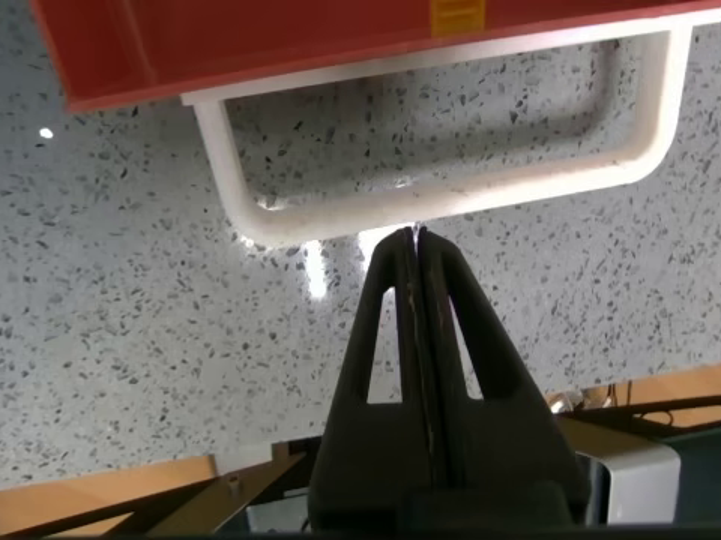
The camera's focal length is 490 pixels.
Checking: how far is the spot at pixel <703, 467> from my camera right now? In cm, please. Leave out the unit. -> 32
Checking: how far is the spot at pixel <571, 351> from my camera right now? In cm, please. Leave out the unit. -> 23
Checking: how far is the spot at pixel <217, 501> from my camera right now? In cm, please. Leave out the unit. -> 32
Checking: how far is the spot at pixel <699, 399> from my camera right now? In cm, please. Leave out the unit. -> 35
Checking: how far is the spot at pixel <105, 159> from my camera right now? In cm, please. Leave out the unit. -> 17
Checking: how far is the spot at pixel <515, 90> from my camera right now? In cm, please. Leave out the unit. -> 18
